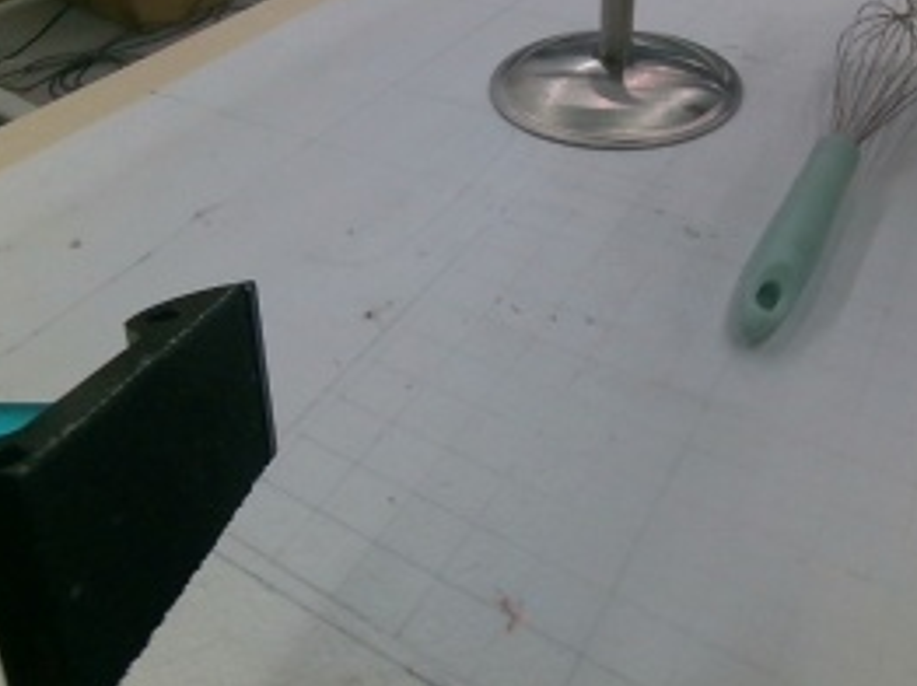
Q1. Assuming identical actual sizes, which would cover fewer pixels: the pale green handle or the whisk?
A1. the whisk

Q2. Cutting the print down the middle and keeping only the right piece, would you still have most of the pale green handle?
A2. yes

Q3. If the whisk is ranked as more distant from the camera than the pale green handle, is that ranking wrong or correct?
A3. correct

Q4. Hooking the whisk and towing it leftward across the picture would take it which way, away from the centre or toward the centre?
A4. toward the centre

